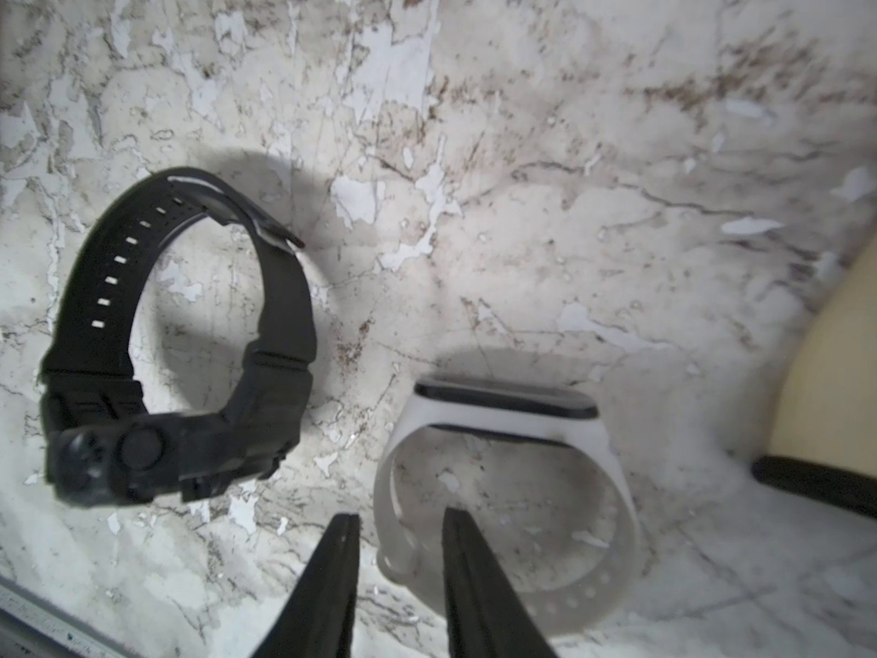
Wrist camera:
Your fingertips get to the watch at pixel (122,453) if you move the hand 55 mm left, 33 mm up and 7 mm back.
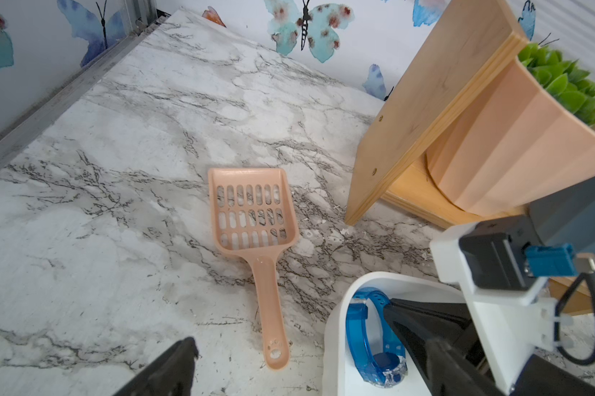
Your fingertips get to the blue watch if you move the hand 61 mm right, 113 mm down and 65 mm forward.
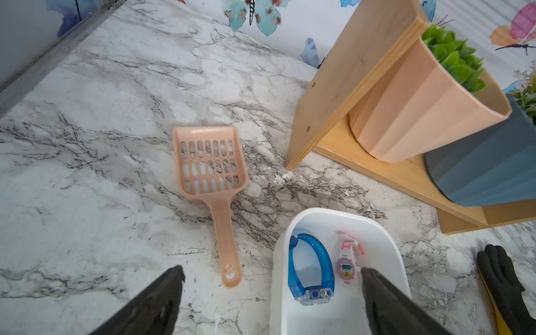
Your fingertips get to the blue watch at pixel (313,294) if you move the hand 48 mm right, 120 mm down and 65 mm forward.
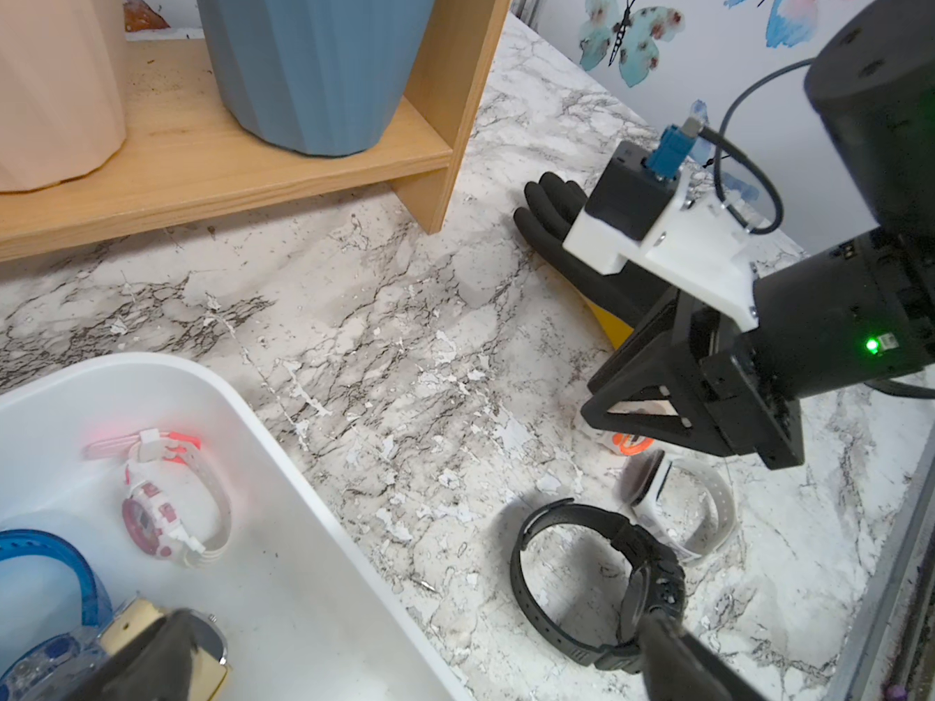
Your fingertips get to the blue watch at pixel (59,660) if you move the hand 125 mm left, 71 mm down and 43 mm forward.
